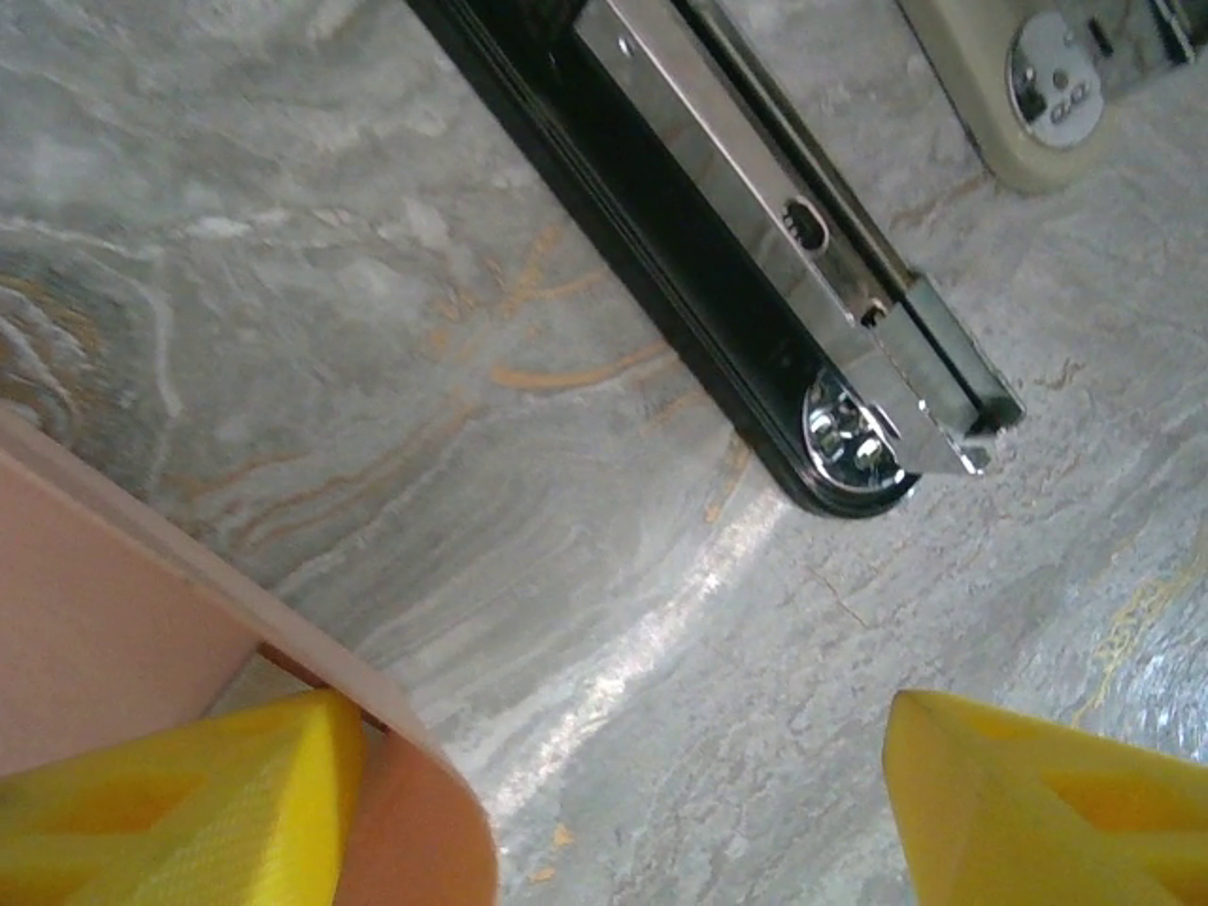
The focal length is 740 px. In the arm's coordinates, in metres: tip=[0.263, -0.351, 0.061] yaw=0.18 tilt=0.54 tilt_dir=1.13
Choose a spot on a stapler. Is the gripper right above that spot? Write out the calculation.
Stapler: pixel (644, 108)
Going straight down, the gripper lands at: (543, 643)
Offset right in the image ≈ 0.012 m
Offset up in the image ≈ 0.088 m
Image right, in the arm's axes = (cos(yaw), sin(yaw)) = (cos(0.18), sin(0.18)) = (0.984, 0.179)
Image up, in the arm's axes = (-sin(yaw), cos(yaw)) = (-0.179, 0.984)
Move = offset right × image right + offset up × image up = 0.012 × (0.984, 0.179) + 0.088 × (-0.179, 0.984) = (-0.004, 0.089) m
Goal = tip + move = (0.263, -0.351) + (-0.004, 0.089) = (0.259, -0.262) m
Distance to move = √((-0.004)² + 0.089²) = 0.089 m
Lined up (within 0.02 m)? 0.089 ≥ 0.02, so no
